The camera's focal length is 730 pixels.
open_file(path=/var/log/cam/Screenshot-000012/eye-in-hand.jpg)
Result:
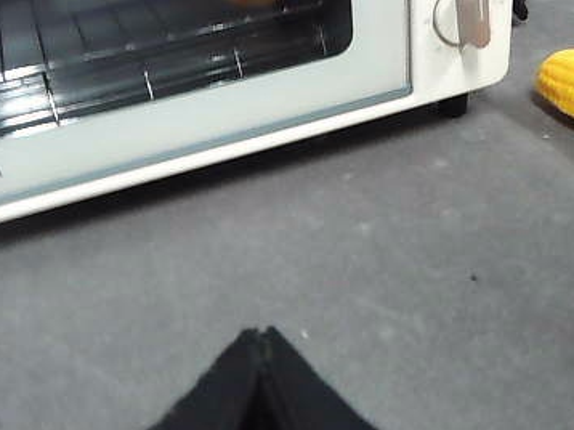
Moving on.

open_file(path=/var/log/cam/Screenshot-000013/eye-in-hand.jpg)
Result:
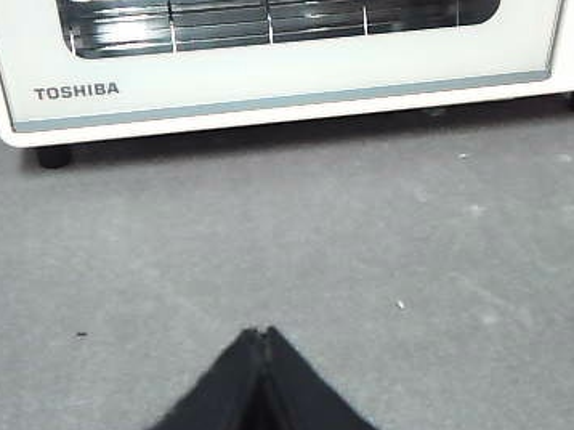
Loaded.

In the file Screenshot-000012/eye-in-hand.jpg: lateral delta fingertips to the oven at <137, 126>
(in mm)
66 mm left
